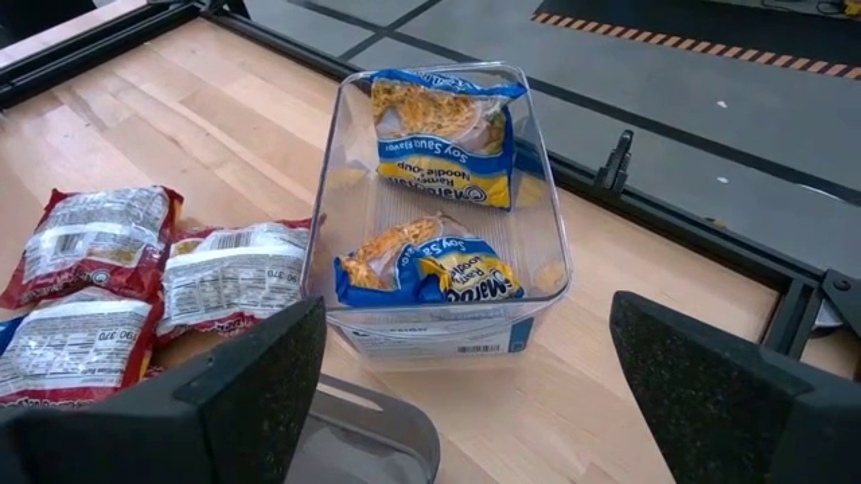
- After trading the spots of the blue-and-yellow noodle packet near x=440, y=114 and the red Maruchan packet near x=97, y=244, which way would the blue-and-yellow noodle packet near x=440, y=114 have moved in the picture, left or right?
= left
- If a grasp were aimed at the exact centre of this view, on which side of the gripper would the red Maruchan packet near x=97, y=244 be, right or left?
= left
